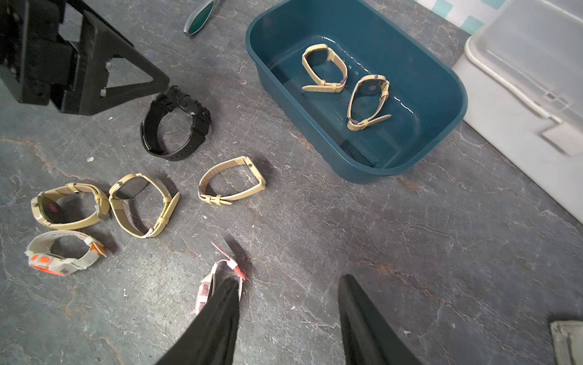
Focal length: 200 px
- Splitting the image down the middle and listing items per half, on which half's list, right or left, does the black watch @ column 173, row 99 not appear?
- right
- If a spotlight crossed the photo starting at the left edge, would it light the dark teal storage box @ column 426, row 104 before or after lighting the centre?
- after
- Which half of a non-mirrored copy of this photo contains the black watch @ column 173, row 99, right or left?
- left
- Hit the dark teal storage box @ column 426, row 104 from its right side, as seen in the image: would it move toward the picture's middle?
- yes
